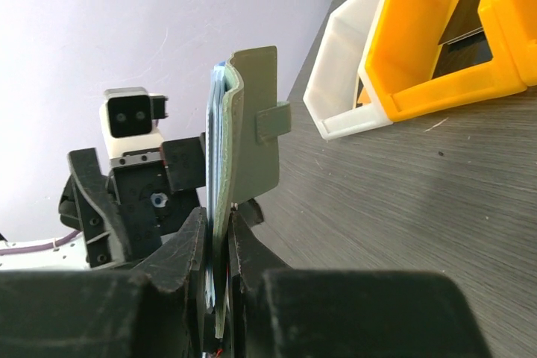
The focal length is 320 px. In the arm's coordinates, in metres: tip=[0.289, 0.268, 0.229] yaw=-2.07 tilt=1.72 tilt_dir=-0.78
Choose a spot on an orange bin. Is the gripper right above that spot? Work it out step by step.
Orange bin: pixel (401, 59)
Going straight down, the gripper lands at: (514, 344)
Offset right in the picture ≈ 0.111 m (measured parallel to the ground, though from here the point appears left of the landing spot)
Offset up in the picture ≈ 0.234 m
Picture right, in the arm's axes = (cos(yaw), sin(yaw)) = (cos(-2.07), sin(-2.07)) = (-0.479, -0.878)
Picture up, in the arm's axes = (-sin(yaw), cos(yaw)) = (0.878, -0.479)
Move = offset right × picture right + offset up × picture up = 0.111 × (-0.479, -0.878) + 0.234 × (0.878, -0.479) = (0.152, -0.210) m
Target = tip + move = (0.289, 0.268) + (0.152, -0.210) = (0.441, 0.058) m
Distance to move = √(0.152² + (-0.210)²) = 0.259 m
Lined up (within 0.02 m)? 0.259 ≥ 0.02, so no
